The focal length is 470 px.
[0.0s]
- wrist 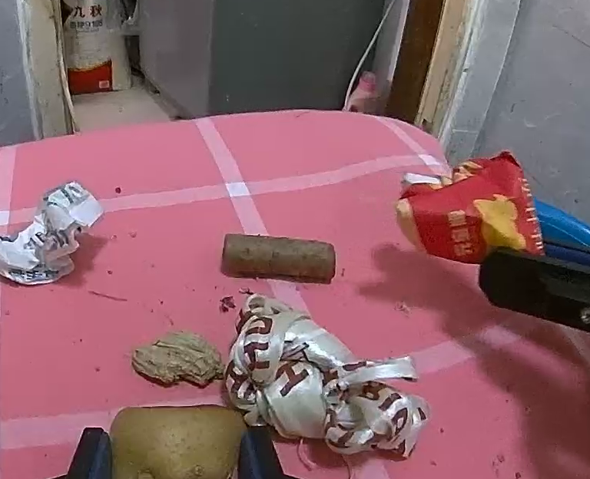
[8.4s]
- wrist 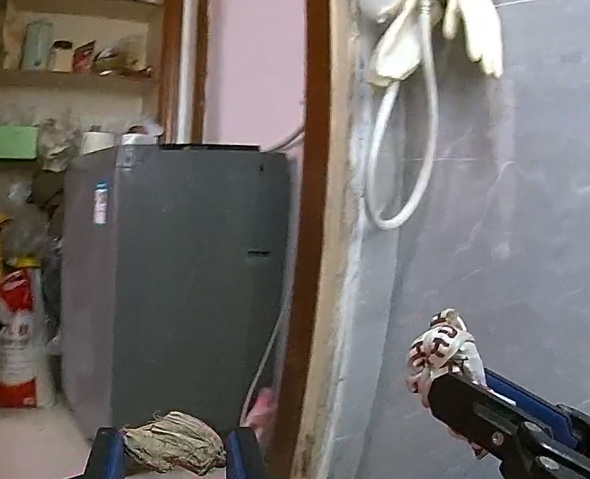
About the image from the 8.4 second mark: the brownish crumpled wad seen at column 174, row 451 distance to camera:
0.111 m
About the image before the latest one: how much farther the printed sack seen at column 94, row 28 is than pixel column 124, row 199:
1.073 m
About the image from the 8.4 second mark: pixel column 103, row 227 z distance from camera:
1.051 m
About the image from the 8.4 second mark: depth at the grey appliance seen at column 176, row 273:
1.100 m
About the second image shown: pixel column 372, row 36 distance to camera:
0.906 m
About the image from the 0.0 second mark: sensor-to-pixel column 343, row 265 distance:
0.183 m
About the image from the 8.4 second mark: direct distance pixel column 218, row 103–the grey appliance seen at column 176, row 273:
0.876 m
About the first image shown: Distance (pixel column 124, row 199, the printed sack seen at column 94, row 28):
1.353 m
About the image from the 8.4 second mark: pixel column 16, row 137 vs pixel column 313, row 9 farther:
pixel column 16, row 137
